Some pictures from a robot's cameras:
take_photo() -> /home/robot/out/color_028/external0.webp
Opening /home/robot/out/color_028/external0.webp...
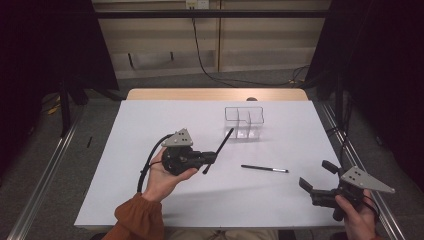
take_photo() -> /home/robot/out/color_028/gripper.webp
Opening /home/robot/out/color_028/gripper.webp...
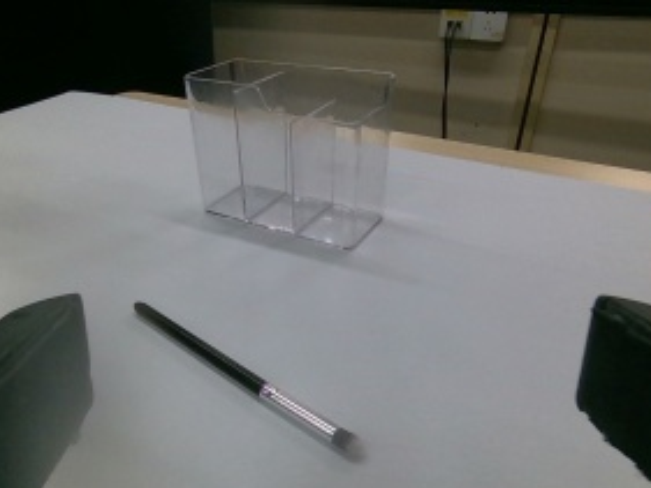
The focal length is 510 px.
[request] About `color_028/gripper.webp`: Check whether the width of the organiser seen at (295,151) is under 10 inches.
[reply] yep
